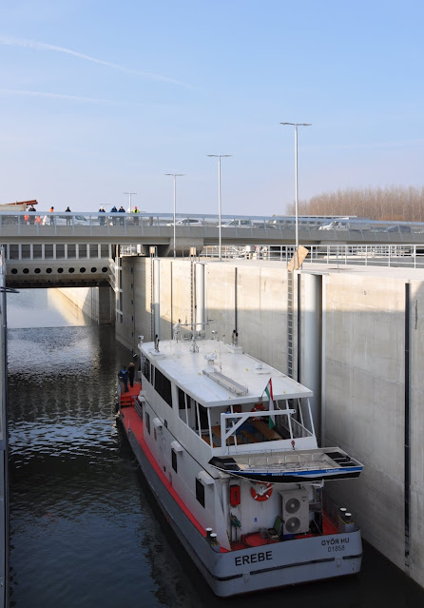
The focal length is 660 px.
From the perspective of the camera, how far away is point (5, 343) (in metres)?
25.5

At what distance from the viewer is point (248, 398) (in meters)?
17.7

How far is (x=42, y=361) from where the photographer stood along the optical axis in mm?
48812

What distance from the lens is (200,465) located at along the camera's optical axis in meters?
17.8

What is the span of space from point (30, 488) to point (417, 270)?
15.5 m

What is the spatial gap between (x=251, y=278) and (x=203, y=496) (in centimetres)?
1252

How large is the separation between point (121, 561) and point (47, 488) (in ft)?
20.1

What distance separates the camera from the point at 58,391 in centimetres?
3856

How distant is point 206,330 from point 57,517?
15103 mm

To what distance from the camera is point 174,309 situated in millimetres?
43344

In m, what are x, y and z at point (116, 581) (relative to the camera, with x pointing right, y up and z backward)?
(-2.50, -7.25, -17.34)

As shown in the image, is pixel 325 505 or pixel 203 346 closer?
pixel 325 505

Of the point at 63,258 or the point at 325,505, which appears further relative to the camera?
the point at 63,258

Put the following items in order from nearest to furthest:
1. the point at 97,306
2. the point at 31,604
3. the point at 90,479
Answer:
the point at 31,604
the point at 90,479
the point at 97,306

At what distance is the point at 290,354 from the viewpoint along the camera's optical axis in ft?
76.2

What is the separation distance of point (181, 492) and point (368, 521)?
540 centimetres

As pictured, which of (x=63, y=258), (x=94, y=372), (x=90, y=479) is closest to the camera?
(x=90, y=479)

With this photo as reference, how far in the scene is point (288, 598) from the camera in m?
16.0

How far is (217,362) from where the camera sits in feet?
73.3

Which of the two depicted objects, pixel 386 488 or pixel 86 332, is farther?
pixel 86 332

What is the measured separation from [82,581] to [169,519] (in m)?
3.61

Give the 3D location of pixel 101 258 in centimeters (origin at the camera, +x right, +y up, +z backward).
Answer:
(-1044, 430, -6259)

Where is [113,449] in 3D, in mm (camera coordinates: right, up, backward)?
(-4107, -6071, -27703)
